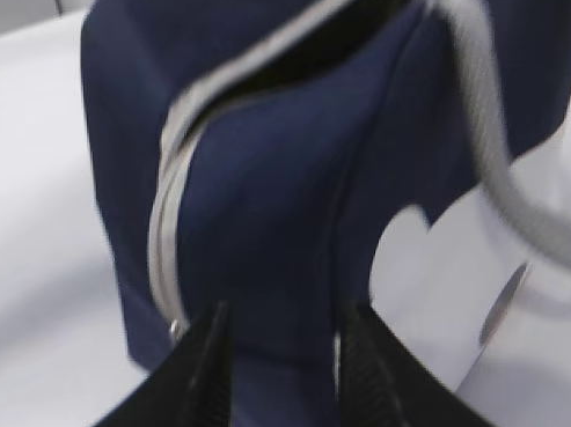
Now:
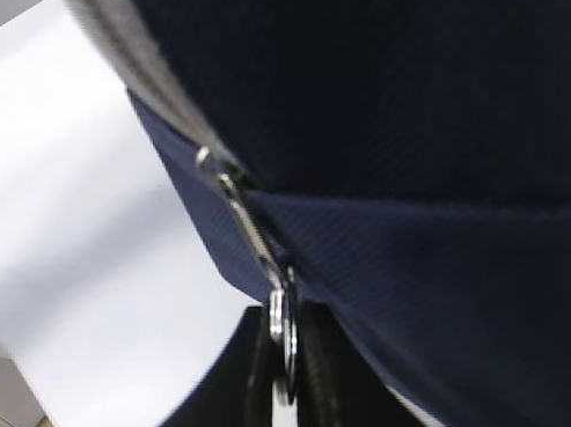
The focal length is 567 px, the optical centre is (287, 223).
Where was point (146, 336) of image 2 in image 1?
[59, 397]
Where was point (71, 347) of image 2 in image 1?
out of view
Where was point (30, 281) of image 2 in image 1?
out of view
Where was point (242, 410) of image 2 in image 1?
on the gripper
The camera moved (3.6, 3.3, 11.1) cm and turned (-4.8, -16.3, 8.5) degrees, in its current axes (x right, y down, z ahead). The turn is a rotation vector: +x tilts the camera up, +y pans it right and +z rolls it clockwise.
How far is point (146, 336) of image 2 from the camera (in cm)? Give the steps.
Same point in image 1: (59, 397)
Lens distortion: small
Without the rotation = (59, 397) rotated by (4.8, 16.3, -8.5) degrees = (256, 355)
Disparity in x = 256 − 146 = 110 px
Pixels from centre = 256 − 287 = -31 px
Depth = (focal length × move right − pixels from centre × move ahead) / disparity = (567 × 3.6 − (-31) × 11.1) / 110 = (2041.2 − (-344.1)) / 110 = 2385.3 / 110 = 21.7 cm
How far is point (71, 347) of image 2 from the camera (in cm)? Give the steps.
Same point in image 1: out of view, so can't triangulate
Depth by eye ≈ 22.3 cm
